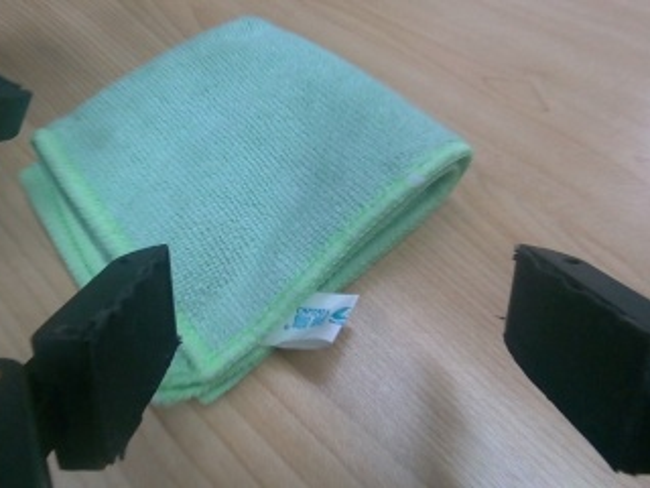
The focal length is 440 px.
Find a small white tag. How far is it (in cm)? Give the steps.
Position in the image: (309, 330)
Endpoints: (299, 307), (332, 343)
Size in pixels = √((332 - 299)² + (343 - 307)²) = 49 px
Physical size ≈ 1.5 cm
Depth = focal length · physical size / size in pixels = 440 · 1.5 / 49 = 13.5 cm
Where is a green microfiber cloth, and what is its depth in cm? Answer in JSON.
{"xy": [246, 157], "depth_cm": 15.2}
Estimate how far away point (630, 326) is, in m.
0.066
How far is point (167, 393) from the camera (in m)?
0.128
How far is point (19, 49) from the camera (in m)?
0.231
